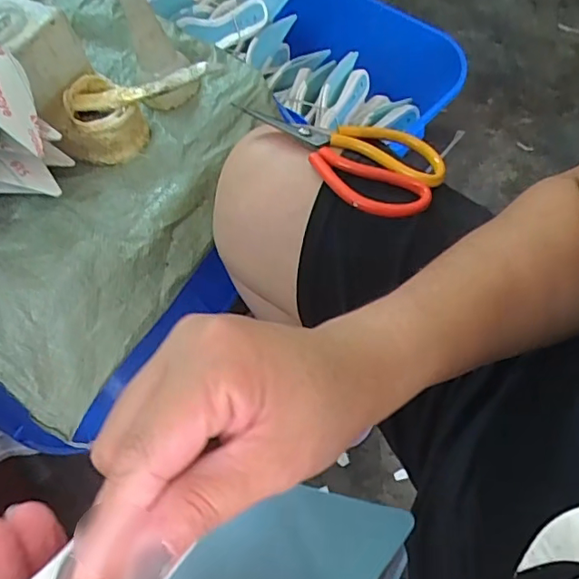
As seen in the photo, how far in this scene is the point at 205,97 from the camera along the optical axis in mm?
631

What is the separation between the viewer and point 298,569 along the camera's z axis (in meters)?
0.25

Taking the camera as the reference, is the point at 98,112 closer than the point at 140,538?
No

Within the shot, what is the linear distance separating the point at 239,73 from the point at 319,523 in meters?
0.55

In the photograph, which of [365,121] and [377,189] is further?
[365,121]

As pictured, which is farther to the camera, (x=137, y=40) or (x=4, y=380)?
(x=137, y=40)

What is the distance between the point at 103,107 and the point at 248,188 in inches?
8.71

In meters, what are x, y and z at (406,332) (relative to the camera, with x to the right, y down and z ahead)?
(0.051, 0.019, 0.237)

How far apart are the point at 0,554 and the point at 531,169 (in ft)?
3.73

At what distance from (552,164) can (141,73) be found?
871 millimetres

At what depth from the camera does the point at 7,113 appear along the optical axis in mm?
501

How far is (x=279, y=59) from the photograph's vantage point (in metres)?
1.10

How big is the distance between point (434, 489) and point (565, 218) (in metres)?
0.19

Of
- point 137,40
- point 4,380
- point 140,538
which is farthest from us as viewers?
point 137,40

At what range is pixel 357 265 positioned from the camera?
0.49m

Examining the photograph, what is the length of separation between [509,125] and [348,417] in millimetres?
1109

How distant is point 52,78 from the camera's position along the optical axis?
1.885 feet

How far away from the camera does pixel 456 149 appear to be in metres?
1.09

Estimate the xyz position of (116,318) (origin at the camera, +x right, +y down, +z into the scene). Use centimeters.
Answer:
(-17.7, 2.9, 55.7)

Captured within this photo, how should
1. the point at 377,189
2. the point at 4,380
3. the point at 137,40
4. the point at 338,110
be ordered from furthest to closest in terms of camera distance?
1. the point at 338,110
2. the point at 137,40
3. the point at 4,380
4. the point at 377,189

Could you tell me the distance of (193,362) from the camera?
17.8cm

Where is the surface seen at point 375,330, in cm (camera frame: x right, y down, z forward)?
(3.6, 1.8, 23.1)

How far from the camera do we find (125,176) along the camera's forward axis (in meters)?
0.59
